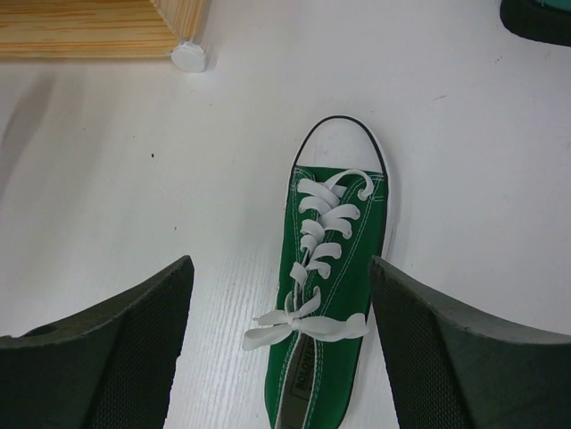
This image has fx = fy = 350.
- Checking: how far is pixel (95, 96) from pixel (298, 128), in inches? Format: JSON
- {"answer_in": 10.0}
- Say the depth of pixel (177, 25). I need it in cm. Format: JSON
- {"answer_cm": 34.9}
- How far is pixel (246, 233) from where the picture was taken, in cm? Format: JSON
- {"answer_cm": 32.7}
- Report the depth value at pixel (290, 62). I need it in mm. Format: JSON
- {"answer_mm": 368}
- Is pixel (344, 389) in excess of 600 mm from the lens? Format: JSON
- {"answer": false}
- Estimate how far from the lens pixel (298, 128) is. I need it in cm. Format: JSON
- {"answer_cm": 34.5}
